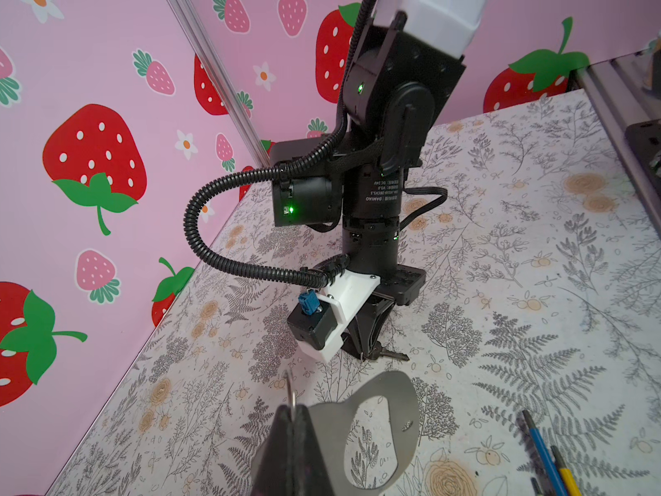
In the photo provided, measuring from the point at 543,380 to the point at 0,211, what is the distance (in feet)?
2.326

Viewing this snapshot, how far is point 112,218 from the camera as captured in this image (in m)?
0.489

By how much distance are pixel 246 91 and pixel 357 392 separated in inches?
29.75

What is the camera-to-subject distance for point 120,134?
1.674 ft

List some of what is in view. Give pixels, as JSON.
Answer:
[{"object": "keyring", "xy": [378, 352]}]

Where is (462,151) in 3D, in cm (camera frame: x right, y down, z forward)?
(23.2, -16.1, 54.8)

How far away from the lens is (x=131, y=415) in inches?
15.57

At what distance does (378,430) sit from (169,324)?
43.4cm

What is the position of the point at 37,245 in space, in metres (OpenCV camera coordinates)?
(-0.472, -0.005, 0.385)

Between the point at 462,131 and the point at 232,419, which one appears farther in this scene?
the point at 462,131

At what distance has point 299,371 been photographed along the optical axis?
0.359 meters

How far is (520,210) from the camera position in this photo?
0.417 m

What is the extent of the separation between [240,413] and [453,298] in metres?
0.305

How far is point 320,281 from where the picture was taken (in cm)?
23.5

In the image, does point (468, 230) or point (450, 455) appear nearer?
point (450, 455)

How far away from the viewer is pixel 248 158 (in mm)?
843

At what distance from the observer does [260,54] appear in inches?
26.82

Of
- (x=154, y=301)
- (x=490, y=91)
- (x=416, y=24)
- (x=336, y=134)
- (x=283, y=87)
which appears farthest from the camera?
(x=283, y=87)
